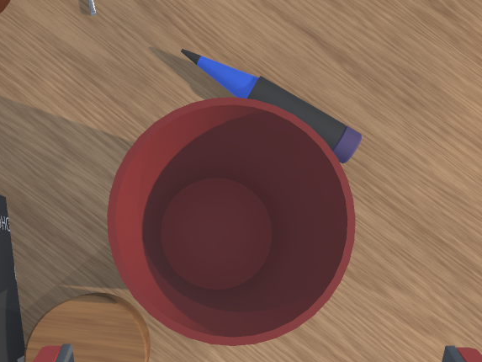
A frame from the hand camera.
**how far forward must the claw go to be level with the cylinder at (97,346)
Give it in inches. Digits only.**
3.0

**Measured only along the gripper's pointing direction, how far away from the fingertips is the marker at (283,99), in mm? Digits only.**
157

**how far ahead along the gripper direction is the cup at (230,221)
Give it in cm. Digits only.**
13.5

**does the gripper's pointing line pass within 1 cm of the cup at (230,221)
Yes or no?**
No.

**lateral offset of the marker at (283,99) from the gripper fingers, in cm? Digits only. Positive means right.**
2.4

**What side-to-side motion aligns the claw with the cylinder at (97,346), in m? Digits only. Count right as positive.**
-0.063

